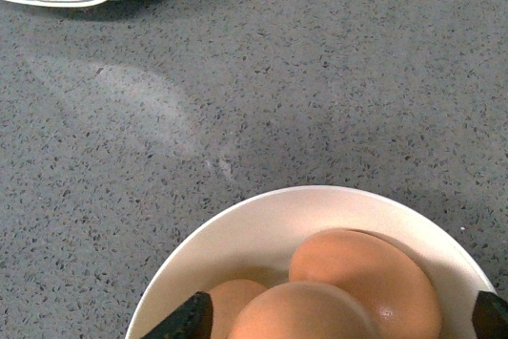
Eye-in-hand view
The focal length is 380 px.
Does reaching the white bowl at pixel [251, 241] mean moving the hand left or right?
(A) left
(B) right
A
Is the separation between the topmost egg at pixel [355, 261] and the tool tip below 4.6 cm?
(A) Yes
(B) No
A
